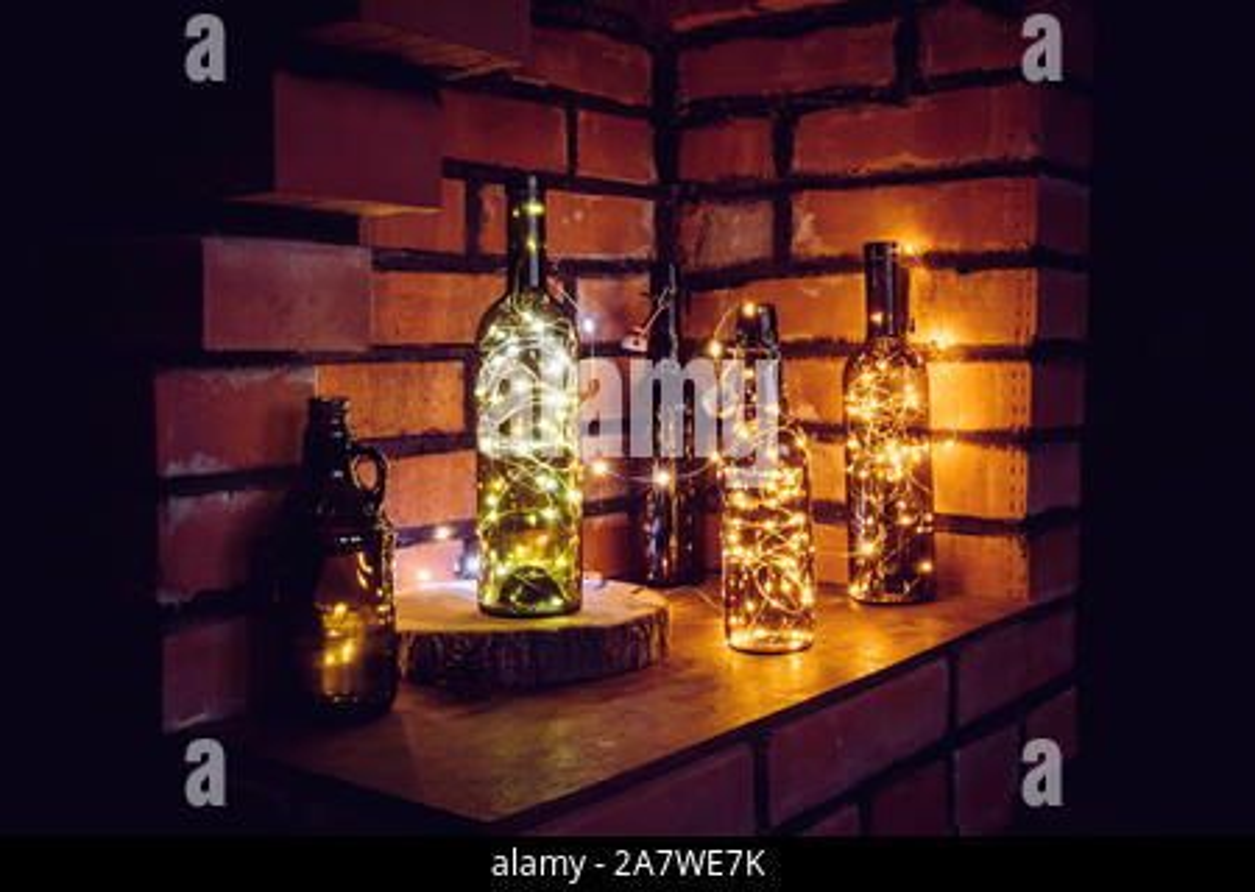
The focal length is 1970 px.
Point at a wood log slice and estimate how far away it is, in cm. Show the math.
Location: (528, 642)
Opposite edges: (402, 645), (667, 631)
Size in pixels = √((667 − 402)² + (645 − 631)²) = 265 px
Actual size ≈ 17.0 cm
Depth = focal length × actual size / size in pixels = 1970 × 17.0 / 265 = 126.4 cm
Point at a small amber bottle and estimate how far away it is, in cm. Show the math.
Location: (765, 503)
Opposite edges: (757, 305), (771, 650)
Size in pixels = √((771 − 757)² + (650 − 305)²) = 345 px
Actual size ≈ 24.3 cm
Depth = focal length × actual size / size in pixels = 1970 × 24.3 / 345 = 138.8 cm
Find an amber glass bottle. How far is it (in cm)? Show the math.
Location: (525, 433)
Opposite edges: (525, 177), (531, 611)
Size in pixels = √((531 − 525)² + (611 − 177)²) = 434 px
Actual size ≈ 29.6 cm
Depth = focal length × actual size / size in pixels = 1970 × 29.6 / 434 = 134.4 cm
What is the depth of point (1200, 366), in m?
1.503
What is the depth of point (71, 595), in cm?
120.5
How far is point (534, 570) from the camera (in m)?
1.320
